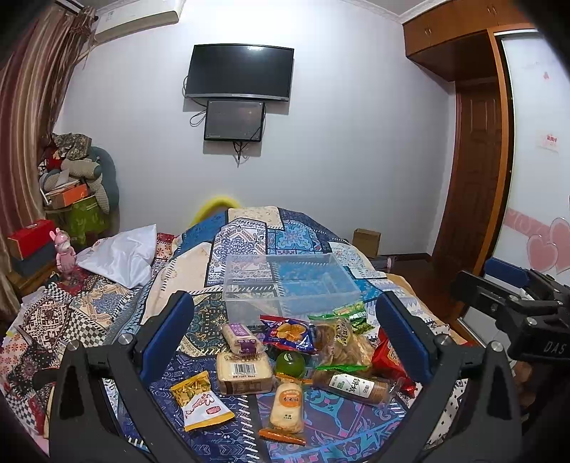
What's nearer the camera in this picture, the spot at (x=376, y=383) or the spot at (x=171, y=322)? Answer in JSON. Answer: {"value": "spot at (x=171, y=322)"}
Between the spot at (x=316, y=68) and the yellow-and-white snack packet at (x=201, y=400), what's closest to the camera? Answer in JSON. Answer: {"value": "yellow-and-white snack packet at (x=201, y=400)"}
please estimate depth for the spot at (x=437, y=322)
Answer in inches. Answer in JSON. Answer: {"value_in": 15.4}
Can you measure the yellow-and-white snack packet at (x=201, y=400) to the spot at (x=349, y=130)? Answer in inches. Answer in JSON. Answer: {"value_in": 67.9}
From where this photo was taken, how far away is the patchwork blue bedspread at (x=245, y=231)? Answer in inches. Answer in JSON. Answer: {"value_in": 28.1}
i need the depth for the spot at (x=349, y=130)
Answer in inches. Answer in JSON. Answer: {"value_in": 59.0}
